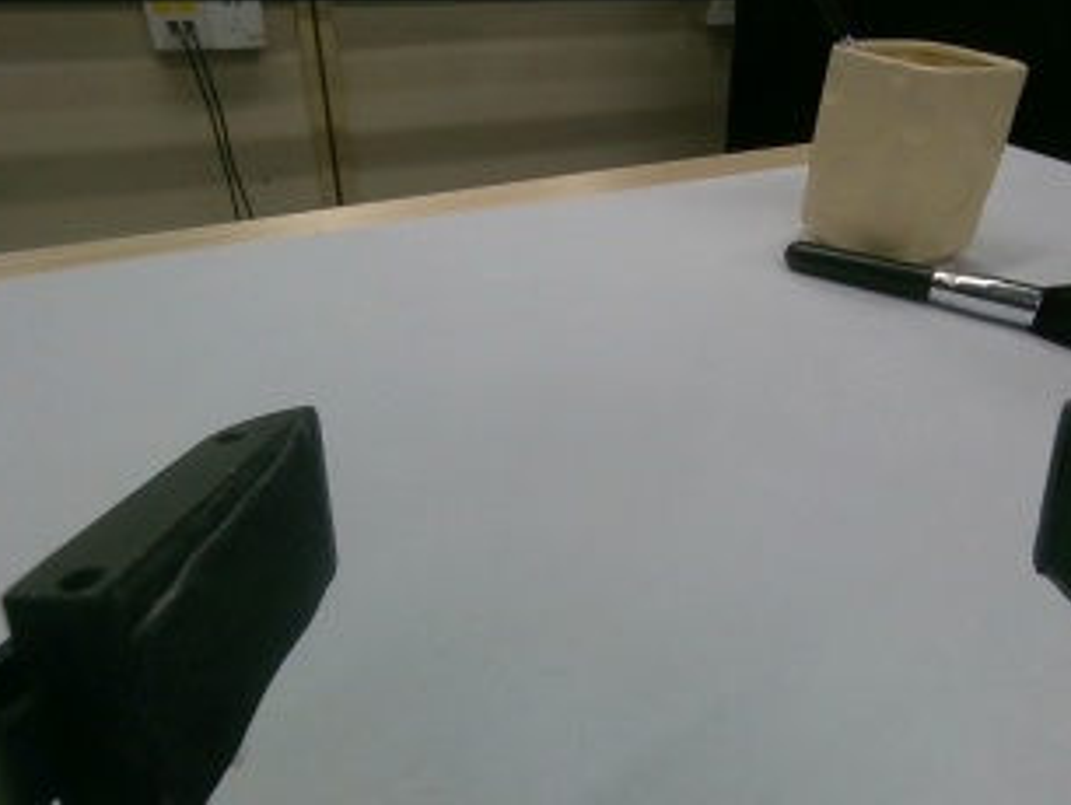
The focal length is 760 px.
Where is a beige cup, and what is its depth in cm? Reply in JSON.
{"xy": [922, 96], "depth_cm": 37.1}
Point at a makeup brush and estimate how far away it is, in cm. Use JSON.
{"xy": [1069, 313], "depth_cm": 36.0}
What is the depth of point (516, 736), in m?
0.182
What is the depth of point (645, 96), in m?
1.767
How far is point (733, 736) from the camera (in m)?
0.185
